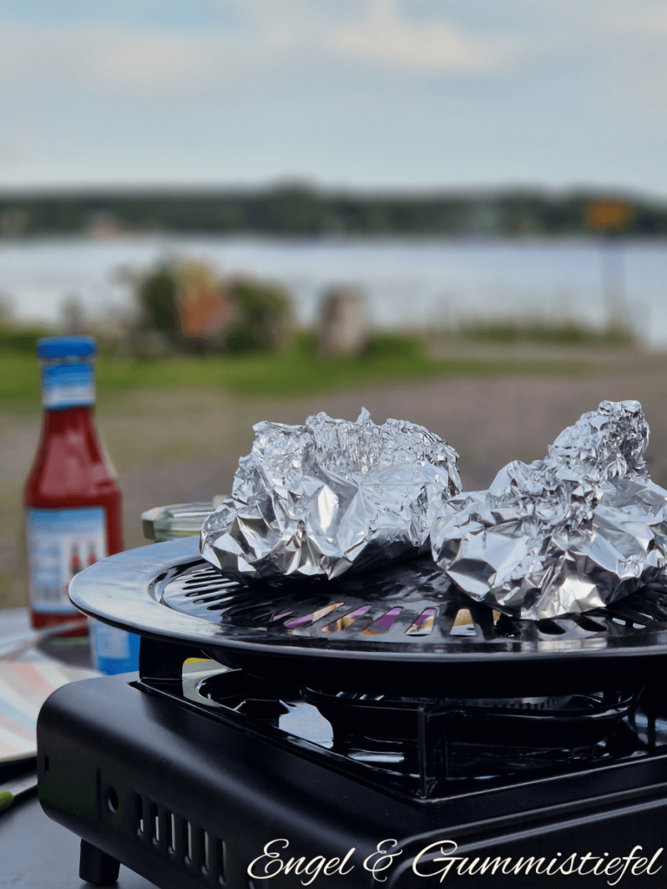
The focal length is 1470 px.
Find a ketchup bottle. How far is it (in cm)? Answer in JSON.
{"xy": [67, 483], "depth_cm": 104.1}
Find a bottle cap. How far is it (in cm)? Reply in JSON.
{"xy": [66, 346], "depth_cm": 102.6}
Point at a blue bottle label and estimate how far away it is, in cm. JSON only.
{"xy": [62, 552], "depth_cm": 100.8}
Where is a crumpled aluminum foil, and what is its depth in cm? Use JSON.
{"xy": [330, 497], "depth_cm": 72.8}
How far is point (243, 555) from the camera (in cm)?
71.8
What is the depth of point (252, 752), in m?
0.678
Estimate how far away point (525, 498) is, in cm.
69.6
